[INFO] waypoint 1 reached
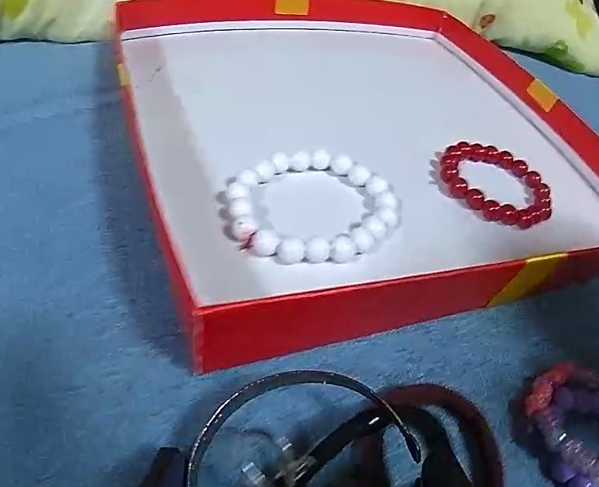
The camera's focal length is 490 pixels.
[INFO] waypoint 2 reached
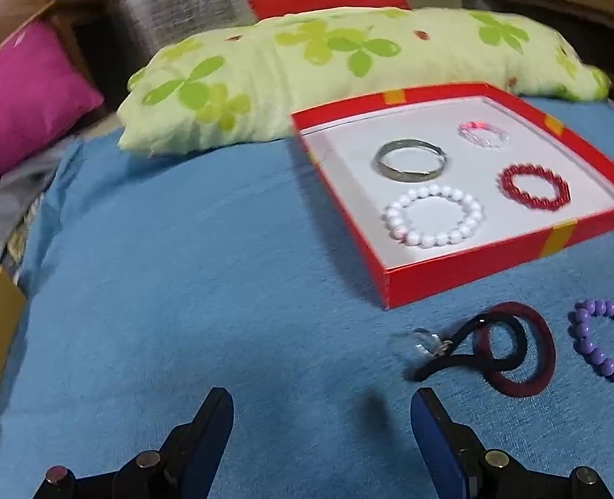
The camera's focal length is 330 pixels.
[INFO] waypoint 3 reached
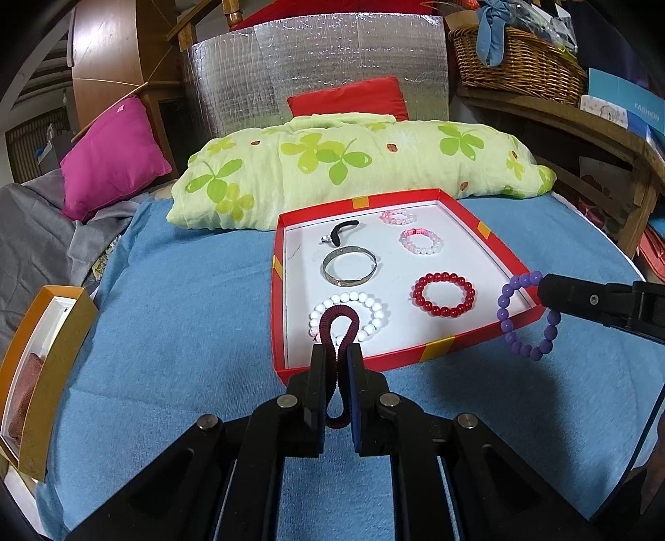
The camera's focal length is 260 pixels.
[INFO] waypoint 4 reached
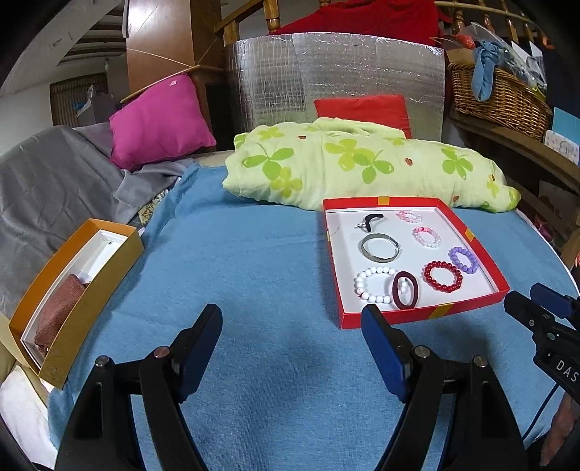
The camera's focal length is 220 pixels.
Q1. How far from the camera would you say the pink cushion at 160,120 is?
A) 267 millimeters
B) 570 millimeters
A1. B

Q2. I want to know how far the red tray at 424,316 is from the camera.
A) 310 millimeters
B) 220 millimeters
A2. B

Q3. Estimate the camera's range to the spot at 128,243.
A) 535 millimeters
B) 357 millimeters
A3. B

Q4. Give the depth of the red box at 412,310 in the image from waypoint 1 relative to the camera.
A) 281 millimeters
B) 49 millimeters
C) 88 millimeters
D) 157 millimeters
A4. D

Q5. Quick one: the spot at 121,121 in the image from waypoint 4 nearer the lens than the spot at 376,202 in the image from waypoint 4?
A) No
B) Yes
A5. A

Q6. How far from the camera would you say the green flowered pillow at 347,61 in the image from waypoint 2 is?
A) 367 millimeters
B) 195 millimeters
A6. A

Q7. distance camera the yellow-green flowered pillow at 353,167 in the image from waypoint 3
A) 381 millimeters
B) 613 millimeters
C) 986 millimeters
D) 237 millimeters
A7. A

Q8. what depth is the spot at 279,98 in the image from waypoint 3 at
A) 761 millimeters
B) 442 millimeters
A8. A

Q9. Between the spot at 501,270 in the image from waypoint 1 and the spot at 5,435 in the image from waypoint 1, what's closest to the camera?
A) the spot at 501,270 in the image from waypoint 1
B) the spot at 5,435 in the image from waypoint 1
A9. B

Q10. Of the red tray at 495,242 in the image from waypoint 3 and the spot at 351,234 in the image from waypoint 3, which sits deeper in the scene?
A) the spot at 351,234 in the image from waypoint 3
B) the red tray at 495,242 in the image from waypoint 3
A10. A

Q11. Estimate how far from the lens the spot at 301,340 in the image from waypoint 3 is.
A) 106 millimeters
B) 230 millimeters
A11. B

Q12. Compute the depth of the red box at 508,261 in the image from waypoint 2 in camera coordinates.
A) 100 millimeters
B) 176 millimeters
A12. B

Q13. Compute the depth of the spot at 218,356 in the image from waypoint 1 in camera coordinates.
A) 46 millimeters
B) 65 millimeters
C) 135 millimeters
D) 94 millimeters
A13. C

